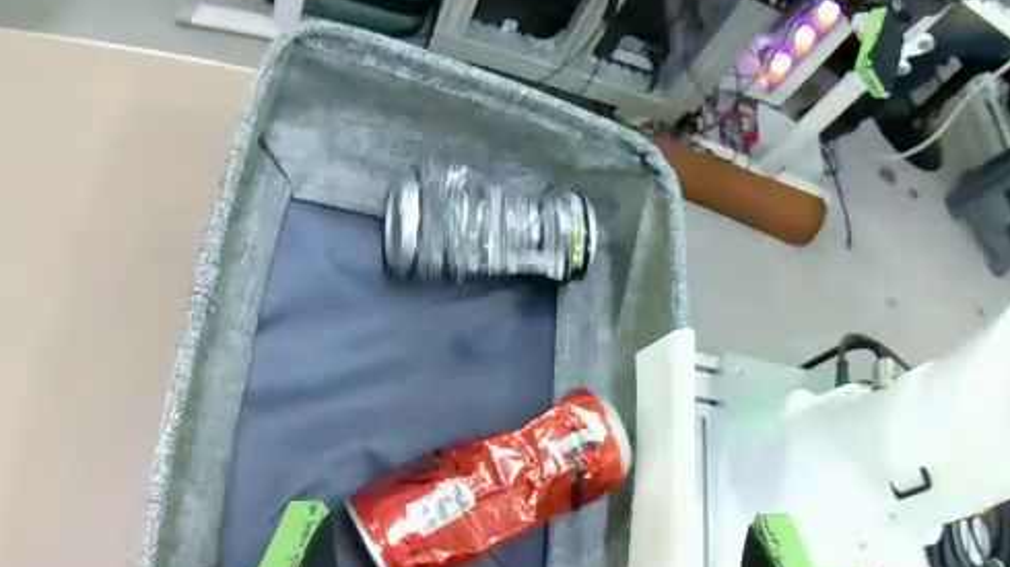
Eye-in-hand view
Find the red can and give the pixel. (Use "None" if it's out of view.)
(489, 491)
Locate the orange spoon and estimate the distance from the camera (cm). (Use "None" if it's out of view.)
None
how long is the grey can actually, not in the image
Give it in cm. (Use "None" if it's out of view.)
Probably 12.5 cm.
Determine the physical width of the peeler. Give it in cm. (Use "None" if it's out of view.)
None
